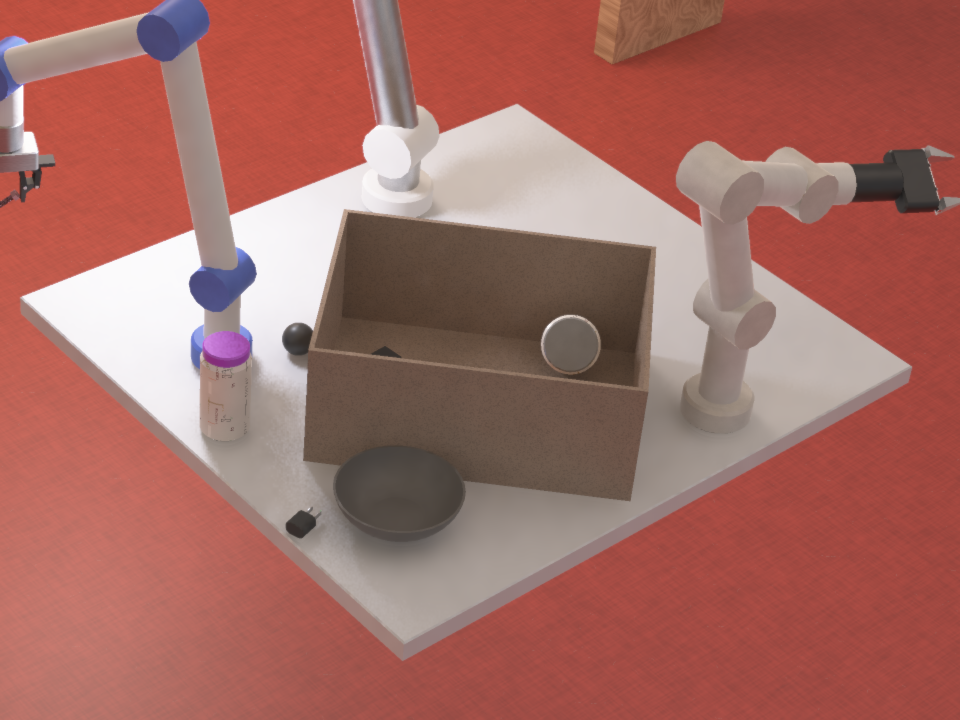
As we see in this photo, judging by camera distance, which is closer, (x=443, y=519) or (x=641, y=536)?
(x=443, y=519)

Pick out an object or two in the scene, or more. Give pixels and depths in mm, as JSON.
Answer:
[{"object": "plug", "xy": [302, 523], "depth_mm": 2668}, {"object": "bowl", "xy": [399, 492], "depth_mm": 2746}]

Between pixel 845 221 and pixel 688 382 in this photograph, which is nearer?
pixel 688 382

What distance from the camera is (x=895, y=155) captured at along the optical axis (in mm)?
2959

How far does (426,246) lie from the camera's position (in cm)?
293.5

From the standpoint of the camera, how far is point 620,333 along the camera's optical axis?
2.990m

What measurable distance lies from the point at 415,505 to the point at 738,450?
428 millimetres

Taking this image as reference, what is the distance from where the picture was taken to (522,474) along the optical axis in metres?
2.766

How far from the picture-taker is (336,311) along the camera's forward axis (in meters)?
2.925

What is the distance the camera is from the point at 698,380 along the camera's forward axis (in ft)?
9.578

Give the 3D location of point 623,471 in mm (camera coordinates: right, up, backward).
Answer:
(172, -134, -2749)

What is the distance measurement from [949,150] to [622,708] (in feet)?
6.162

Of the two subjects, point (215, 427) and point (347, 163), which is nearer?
point (215, 427)

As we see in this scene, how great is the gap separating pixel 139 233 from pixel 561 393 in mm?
1928

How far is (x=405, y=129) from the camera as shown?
10.323 ft

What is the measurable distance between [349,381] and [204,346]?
0.597 ft

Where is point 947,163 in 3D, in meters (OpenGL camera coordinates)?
(0.996, 0.419, -4.889)

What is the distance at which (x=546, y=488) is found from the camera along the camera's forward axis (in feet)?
9.107
